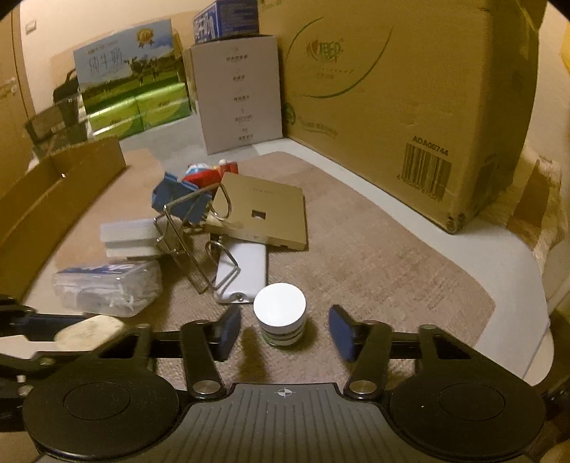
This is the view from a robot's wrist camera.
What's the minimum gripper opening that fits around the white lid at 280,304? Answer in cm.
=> 3.0 centimeters
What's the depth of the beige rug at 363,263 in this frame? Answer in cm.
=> 21.4 centimeters
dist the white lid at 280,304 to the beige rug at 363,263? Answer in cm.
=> 9.3 centimeters
